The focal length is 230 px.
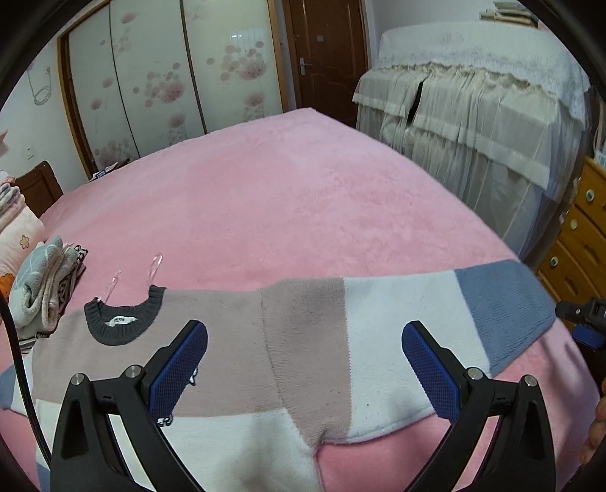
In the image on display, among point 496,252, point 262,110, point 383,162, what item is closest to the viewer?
point 496,252

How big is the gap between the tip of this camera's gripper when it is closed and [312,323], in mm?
90

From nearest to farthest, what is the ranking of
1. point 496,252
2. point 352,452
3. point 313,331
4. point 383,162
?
point 352,452, point 313,331, point 496,252, point 383,162

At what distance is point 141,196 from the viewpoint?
0.59m

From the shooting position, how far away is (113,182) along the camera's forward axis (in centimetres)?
88.8

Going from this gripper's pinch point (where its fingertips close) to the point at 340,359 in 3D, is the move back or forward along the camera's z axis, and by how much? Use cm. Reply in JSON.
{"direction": "forward", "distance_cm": 6.0}

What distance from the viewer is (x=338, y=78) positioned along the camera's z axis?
2056 millimetres

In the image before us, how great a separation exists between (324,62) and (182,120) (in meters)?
1.65

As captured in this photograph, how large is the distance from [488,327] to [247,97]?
82.93 inches

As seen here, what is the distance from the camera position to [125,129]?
1.43 m

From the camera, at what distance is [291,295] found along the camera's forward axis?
0.767ft

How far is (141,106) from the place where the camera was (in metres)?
1.35

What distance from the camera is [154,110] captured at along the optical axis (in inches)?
56.01

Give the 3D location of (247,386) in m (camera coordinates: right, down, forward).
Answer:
(-0.049, 0.115, 0.181)

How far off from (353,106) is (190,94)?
183.8cm

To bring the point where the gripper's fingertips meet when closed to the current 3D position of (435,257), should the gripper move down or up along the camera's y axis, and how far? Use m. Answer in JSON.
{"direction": "up", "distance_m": 0.034}

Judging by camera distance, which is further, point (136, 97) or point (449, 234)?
point (136, 97)

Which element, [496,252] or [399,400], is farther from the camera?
[496,252]

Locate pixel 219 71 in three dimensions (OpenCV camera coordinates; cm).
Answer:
(-67.6, -152.2, 136.5)

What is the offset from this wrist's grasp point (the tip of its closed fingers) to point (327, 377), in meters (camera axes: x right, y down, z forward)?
(0.022, 0.068, 0.049)

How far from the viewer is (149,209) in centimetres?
49.7

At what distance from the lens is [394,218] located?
335mm

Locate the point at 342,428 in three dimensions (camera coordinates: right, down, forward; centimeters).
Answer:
(3.1, 13.1, 14.2)

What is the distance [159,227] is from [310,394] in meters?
0.43

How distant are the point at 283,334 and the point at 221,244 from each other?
0.619 feet

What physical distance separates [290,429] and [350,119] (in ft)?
9.75
